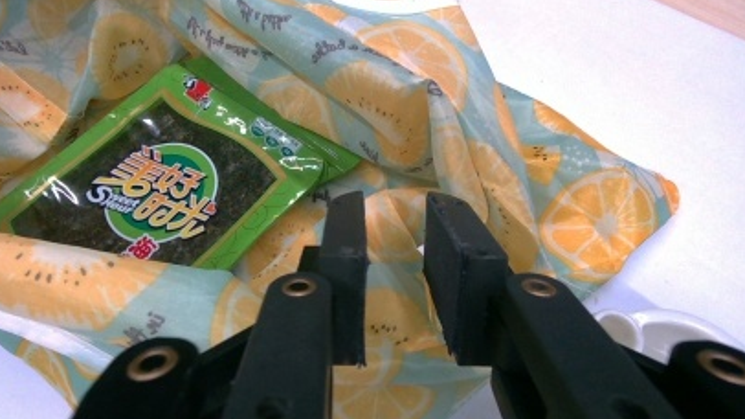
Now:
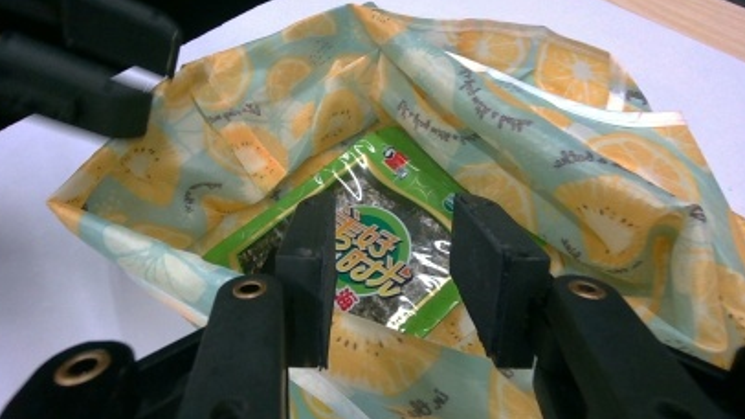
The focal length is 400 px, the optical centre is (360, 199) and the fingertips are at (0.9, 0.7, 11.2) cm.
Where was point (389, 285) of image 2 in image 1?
[192, 225]
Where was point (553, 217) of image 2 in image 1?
[347, 122]
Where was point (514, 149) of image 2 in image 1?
[281, 51]
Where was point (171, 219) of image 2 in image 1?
out of view
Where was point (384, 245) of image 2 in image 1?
[187, 183]
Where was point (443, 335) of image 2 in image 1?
[259, 259]
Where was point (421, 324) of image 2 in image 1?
[222, 260]
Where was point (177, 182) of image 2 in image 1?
out of view
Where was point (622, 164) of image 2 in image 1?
[380, 50]
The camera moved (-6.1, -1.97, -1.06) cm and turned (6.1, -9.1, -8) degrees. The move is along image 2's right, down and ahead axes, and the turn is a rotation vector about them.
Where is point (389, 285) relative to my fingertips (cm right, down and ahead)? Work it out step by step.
Match in image 1: (192, 225)
Lens distortion: small
With the camera's turn undone = (192, 225) rotated by (-6.1, 9.1, 8) degrees = (257, 247)
Disparity in x = 257 - 389 = -132 px
Pixels from centre = 257 - 360 = -103 px
Depth = (focal length × move right - pixels from centre × move ahead) / disparity = (400 × (-6.1) - (-103) × (-1.06)) / (-132) = (-2440 - 109.18) / (-132) = -2549.18 / (-132) = 19.3 cm
Right of the camera = (x - centre x) × depth / focal length = (389 - 360) × 19.3 / 400 = 1.4 cm
Down from the camera = (y - centre y) × depth / focal length = (285 - 199) × 19.3 / 400 = 4.1 cm
From the fingertips = (right, down, depth) - fingertips = (1.4, 4.1, 19.3) - (0.9, 0.7, 11.2) = (0.5, 3.4, 8.1) cm
If I closed now, would that point be between the fingertips? no
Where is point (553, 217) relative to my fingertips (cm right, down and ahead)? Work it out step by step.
Match in image 1: (347, 122)
Lens distortion: small
With the camera's turn undone = (347, 122) rotated by (-6.1, 9.1, 8) degrees = (418, 168)
Disparity in x = 418 - 553 = -135 px
Pixels from centre = 418 - 360 = 58 px
Depth = (focal length × move right - pixels from centre × move ahead) / disparity = (400 × (-6.1) - 58 × (-1.06)) / (-135) = (-2440 - (-61.48)) / (-135) = -2378.52 / (-135) = 17.6 cm
Right of the camera = (x - centre x) × depth / focal length = (553 - 360) × 17.6 / 400 = 8.5 cm
Down from the camera = (y - centre y) × depth / focal length = (217 - 199) × 17.6 / 400 = 0.8 cm
From the fingertips = (right, down, depth) - fingertips = (8.5, 0.8, 17.6) - (0.9, 0.7, 11.2) = (7.6, 0.1, 6.4) cm
If I closed now, would that point be between the fingertips? no
